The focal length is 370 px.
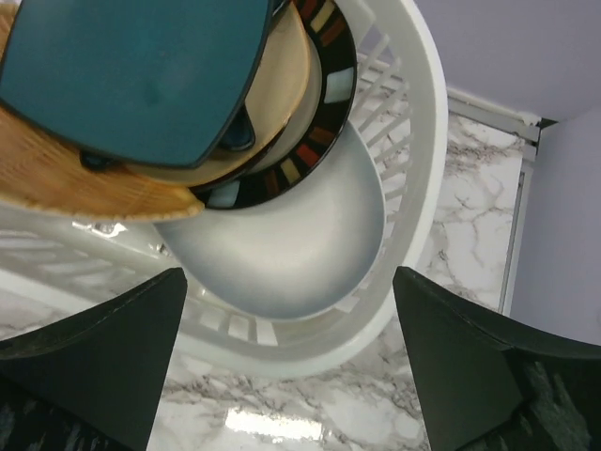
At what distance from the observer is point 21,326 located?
342mm

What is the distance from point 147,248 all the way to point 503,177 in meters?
0.431

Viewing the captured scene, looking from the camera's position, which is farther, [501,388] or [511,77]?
[511,77]

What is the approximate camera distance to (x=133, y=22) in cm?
26.9

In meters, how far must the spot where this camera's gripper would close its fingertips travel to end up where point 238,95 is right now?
0.160

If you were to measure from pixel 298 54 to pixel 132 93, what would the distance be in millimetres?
128

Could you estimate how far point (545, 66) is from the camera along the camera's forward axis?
405mm

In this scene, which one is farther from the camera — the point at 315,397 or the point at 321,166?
the point at 315,397

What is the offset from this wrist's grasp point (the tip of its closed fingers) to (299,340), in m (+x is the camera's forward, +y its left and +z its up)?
(0.103, -0.003, -0.058)

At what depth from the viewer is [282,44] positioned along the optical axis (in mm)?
285

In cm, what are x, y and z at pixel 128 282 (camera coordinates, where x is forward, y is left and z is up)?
(35.4, 16.9, -5.3)

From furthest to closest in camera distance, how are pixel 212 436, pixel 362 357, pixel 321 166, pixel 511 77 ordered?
pixel 511 77 > pixel 362 357 > pixel 212 436 > pixel 321 166

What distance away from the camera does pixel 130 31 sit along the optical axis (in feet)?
0.882

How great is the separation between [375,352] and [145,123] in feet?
1.049

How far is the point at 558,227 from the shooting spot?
0.424 metres

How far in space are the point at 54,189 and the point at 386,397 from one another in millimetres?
368

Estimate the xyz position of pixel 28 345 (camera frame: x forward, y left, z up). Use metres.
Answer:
(0.075, 0.057, -0.024)

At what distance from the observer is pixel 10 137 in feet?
0.834

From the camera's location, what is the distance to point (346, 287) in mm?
296

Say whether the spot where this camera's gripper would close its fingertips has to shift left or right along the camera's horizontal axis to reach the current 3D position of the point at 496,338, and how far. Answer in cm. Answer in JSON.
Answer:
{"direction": "right", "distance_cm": 4.7}

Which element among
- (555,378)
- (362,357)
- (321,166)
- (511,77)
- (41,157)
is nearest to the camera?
(555,378)

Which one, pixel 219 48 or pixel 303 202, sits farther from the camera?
pixel 303 202

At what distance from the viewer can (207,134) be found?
258 mm

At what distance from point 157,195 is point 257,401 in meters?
0.232

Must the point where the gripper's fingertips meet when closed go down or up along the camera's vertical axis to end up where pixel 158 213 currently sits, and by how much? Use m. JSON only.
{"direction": "up", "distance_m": 0.029}

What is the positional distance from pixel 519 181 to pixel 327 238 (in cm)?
30.3

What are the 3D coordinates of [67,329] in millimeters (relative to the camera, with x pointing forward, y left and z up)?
(86, 56, -24)
